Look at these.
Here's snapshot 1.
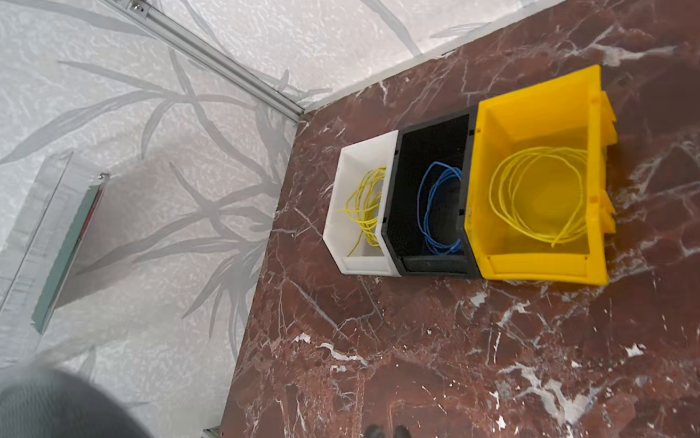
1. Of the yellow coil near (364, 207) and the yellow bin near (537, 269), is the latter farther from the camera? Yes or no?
No.
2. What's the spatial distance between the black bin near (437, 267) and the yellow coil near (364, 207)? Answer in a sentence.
Going straight from the black bin near (437, 267) to the yellow coil near (364, 207) covers 18.5 cm.
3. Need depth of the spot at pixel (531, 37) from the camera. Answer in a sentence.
Relative to the camera, the spot at pixel (531, 37) sits at a depth of 47.2 cm.
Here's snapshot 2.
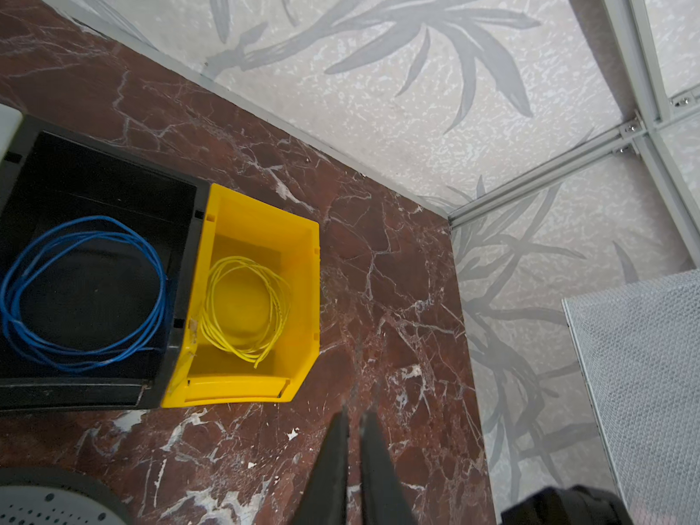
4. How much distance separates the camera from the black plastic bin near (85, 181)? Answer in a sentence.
The camera sees the black plastic bin near (85, 181) at a depth of 25.3 cm.
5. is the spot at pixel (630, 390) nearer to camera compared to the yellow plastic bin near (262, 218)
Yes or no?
No.
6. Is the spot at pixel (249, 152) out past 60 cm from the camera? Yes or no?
No.
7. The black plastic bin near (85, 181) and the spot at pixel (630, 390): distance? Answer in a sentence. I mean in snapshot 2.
The distance of the black plastic bin near (85, 181) from the spot at pixel (630, 390) is about 73.5 cm.
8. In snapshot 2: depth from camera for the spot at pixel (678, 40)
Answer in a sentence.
Looking through the camera, the spot at pixel (678, 40) is about 39.6 cm away.
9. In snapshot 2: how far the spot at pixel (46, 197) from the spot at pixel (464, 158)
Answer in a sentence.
Measured in 3D, the distance from the spot at pixel (46, 197) to the spot at pixel (464, 158) is 61.9 cm.
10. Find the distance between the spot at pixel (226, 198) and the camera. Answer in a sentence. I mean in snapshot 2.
The picture puts the spot at pixel (226, 198) at a depth of 28.0 cm.
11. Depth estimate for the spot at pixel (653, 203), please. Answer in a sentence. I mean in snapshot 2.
The distance from the camera to the spot at pixel (653, 203) is 48.7 cm.
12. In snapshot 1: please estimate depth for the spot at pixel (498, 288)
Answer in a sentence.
From where the picture was taken, the spot at pixel (498, 288) is about 39.7 cm away.
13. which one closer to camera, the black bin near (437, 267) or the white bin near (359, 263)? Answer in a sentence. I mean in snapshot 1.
Checking the black bin near (437, 267) against the white bin near (359, 263), the one with less depth is the black bin.
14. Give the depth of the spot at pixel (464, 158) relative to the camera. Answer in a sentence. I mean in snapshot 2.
The z-distance from the camera to the spot at pixel (464, 158) is 59.8 cm.
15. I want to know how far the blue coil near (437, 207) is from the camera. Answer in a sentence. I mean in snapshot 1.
From the look of it, the blue coil near (437, 207) is 50.2 cm from the camera.
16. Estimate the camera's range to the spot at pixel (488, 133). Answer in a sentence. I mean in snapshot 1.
From where the picture was taken, the spot at pixel (488, 133) is about 38.8 cm away.
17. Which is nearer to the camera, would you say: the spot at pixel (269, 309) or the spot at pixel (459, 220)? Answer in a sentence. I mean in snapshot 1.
Checking the spot at pixel (269, 309) against the spot at pixel (459, 220), the one with less depth is the spot at pixel (459, 220).
